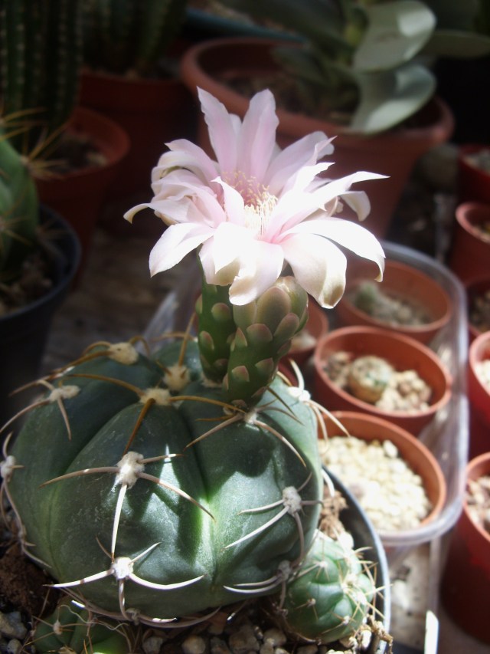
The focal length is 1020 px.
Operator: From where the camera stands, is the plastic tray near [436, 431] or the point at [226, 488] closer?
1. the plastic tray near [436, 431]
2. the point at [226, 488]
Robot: 2
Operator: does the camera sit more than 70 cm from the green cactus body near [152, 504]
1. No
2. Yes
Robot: 1
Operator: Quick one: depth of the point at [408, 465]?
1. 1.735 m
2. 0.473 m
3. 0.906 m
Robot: 2
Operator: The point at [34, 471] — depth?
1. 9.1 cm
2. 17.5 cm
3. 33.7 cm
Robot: 3
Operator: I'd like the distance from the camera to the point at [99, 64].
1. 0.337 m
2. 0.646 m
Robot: 2
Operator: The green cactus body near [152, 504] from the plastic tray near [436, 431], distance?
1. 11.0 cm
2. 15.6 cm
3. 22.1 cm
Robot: 3
